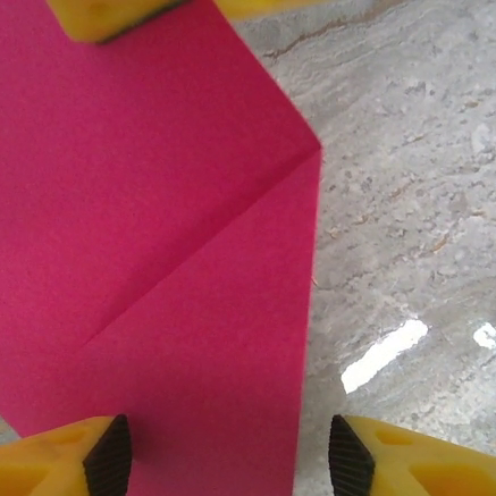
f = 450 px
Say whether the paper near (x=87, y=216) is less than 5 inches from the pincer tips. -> Yes.
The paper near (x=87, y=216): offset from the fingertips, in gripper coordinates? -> Left by 1.3 inches, up by 1.6 inches, forward by 1.0 inches.
